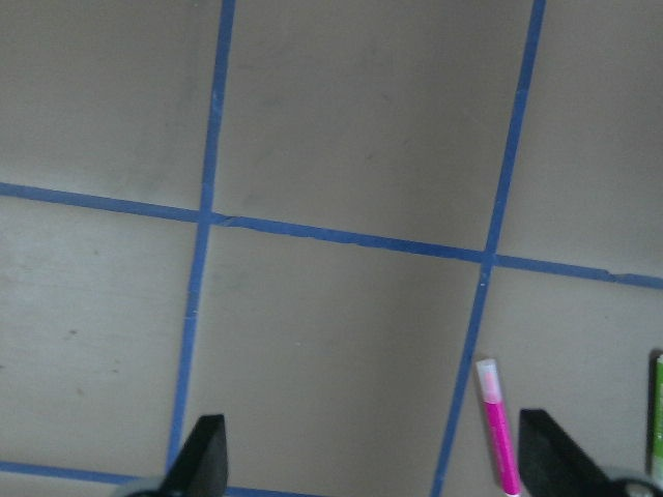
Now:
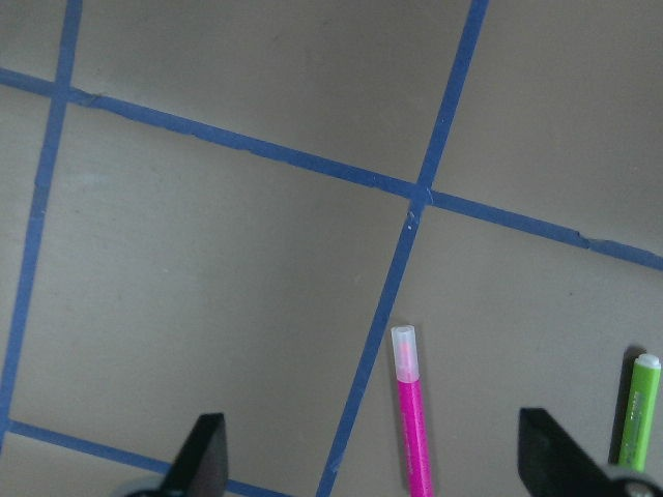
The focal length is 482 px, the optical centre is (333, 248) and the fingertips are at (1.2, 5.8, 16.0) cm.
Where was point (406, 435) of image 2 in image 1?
[496, 445]
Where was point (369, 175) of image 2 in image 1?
[448, 249]
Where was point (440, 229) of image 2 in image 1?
[506, 282]
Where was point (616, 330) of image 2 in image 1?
[642, 340]
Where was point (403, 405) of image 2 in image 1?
[491, 421]
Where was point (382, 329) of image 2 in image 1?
[469, 364]
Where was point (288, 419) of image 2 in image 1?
[402, 445]
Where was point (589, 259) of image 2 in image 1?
[617, 289]
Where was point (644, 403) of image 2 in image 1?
out of view
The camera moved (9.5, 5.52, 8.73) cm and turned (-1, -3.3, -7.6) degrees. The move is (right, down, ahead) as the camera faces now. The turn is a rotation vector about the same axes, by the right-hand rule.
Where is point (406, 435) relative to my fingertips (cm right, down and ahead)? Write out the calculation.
In image 1: (496, 445)
Lens distortion: small
With the camera's turn undone = (496, 445) rotated by (1, 3.3, 7.6) degrees = (499, 461)
Disparity in x = 499 - 406 = 93 px
Pixels from centre = 499 - 333 = 166 px
Depth = (focal length × move right - pixels from centre × move ahead) / disparity = (482 × 9.5 - 166 × 8.73) / 93 = (4579 - 1449.18) / 93 = 3129.82 / 93 = 33.7 cm
Right of the camera = (x - centre x) × depth / focal length = (406 - 333) × 33.7 / 482 = 5.1 cm
Down from the camera = (y - centre y) × depth / focal length = (435 - 248) × 33.7 / 482 = 13.1 cm
Offset = (right, down, depth) - fingertips = (5.1, 13.1, 33.7) - (1.2, 5.8, 16.0) = (3.9, 7.3, 17.7) cm
Between the fingers? no
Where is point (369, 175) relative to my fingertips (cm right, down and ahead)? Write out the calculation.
In image 1: (448, 249)
Lens distortion: small
With the camera's turn undone = (448, 249) rotated by (1, 3.3, 7.6) degrees = (477, 258)
Disparity in x = 477 - 369 = 108 px
Pixels from centre = 477 - 333 = 144 px
Depth = (focal length × move right - pixels from centre × move ahead) / disparity = (482 × 9.5 - 144 × 8.73) / 108 = (4579 - 1257.12) / 108 = 3321.88 / 108 = 30.8 cm
Right of the camera = (x - centre x) × depth / focal length = (369 - 333) × 30.8 / 482 = 2.3 cm
Down from the camera = (y - centre y) × depth / focal length = (175 - 248) × 30.8 / 482 = -4.7 cm
Offset = (right, down, depth) - fingertips = (2.3, -4.7, 30.8) - (1.2, 5.8, 16.0) = (1.1, -10.5, 14.8) cm
Between the fingers? no
